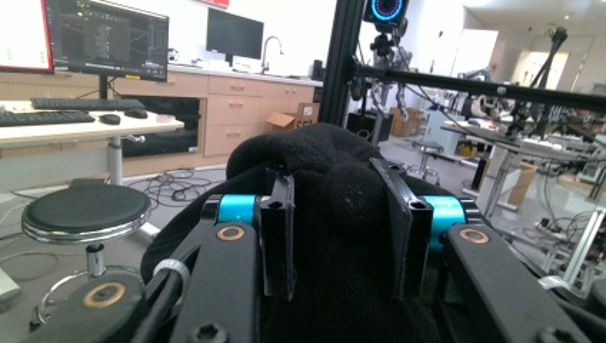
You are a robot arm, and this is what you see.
Along the camera's viewing axis, the black stool at <85, 207> is 0.89 m out.
The depth at the surface at <7, 96> is 1.67 m.
The distance between the camera and the surface at <190, 107> comes out to 2.56 m.
In camera coordinates, the surface at <492, 33> has a depth of 4.92 m.
Comparing the fabric at <335, 215> with the surface at <519, 210>, the object at greater depth is the surface at <519, 210>.
Measured from the camera, the surface at <556, 257> is 2.13 m away.
The surface at <230, 316> sits 0.05 m from the camera.
